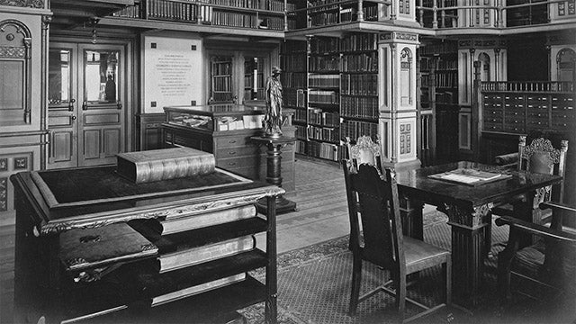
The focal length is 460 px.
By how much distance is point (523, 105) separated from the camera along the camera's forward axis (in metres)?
7.71

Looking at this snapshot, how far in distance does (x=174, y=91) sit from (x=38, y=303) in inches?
302

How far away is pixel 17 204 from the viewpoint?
2080mm

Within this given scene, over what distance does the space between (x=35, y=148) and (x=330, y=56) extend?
240 inches

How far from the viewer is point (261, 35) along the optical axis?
925cm

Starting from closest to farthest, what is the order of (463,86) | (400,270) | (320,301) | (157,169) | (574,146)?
(157,169) < (400,270) < (320,301) < (574,146) < (463,86)

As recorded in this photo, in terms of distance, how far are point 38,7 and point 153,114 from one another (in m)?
3.81

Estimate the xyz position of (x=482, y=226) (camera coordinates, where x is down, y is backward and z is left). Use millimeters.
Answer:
(407, -2912, -1233)

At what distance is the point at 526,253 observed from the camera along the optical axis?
2.88 meters

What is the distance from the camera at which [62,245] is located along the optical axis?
162cm

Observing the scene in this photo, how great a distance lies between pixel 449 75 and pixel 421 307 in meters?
8.67

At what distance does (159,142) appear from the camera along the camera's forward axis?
896 centimetres

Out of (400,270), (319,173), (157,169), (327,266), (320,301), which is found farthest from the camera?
(319,173)

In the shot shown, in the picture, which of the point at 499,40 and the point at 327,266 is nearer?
the point at 327,266

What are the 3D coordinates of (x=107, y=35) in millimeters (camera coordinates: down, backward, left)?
(-2292, -8344, 3270)

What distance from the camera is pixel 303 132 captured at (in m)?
10.4

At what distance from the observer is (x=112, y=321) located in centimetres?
175

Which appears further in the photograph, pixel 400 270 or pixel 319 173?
pixel 319 173

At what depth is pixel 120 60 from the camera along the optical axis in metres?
8.59

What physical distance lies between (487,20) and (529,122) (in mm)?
3031

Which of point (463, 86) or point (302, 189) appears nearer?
point (302, 189)

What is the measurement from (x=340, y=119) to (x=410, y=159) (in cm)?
164

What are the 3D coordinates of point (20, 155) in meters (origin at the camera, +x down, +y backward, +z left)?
(-0.07, -4.97, 2.89)
